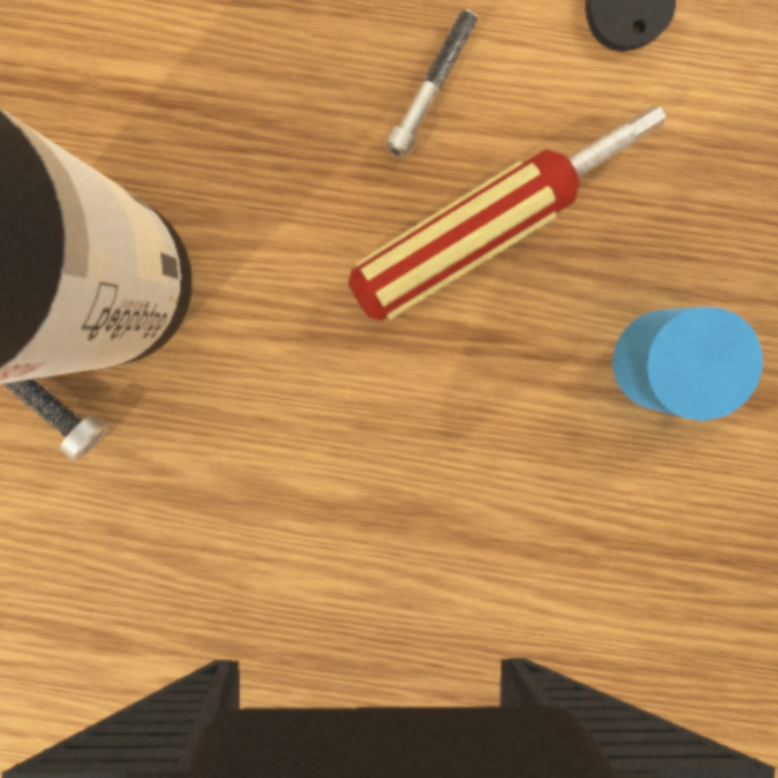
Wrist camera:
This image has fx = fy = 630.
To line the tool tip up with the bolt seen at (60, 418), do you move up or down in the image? Up
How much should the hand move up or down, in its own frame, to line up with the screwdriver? 11.1cm up
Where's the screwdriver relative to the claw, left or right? Right
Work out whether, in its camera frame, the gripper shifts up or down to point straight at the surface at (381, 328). Up
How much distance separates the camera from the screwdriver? ~17.6cm
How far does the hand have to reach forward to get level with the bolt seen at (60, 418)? ~5.1cm
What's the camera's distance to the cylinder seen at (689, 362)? ~17.4cm
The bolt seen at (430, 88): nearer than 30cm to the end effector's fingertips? Yep
